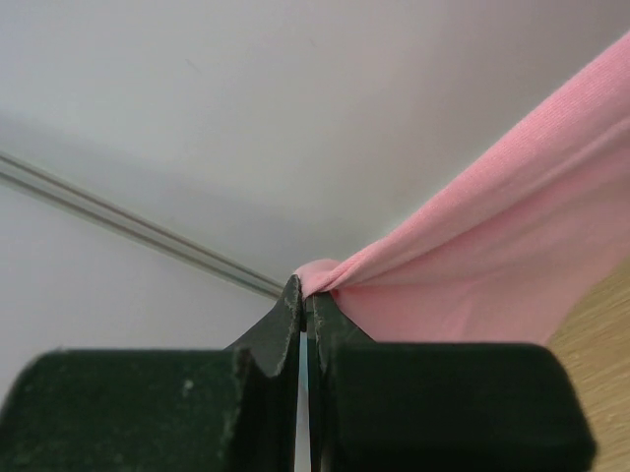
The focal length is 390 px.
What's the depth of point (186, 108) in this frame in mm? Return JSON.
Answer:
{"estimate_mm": 515}
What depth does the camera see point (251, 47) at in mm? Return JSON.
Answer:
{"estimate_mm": 481}
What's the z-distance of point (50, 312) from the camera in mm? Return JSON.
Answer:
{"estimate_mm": 441}
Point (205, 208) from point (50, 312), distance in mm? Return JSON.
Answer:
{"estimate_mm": 268}
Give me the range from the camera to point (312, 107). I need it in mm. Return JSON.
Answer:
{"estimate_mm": 556}
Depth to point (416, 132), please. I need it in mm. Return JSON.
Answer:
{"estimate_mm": 627}
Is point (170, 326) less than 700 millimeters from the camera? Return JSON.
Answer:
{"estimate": true}
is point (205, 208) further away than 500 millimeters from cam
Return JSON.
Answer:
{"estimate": true}
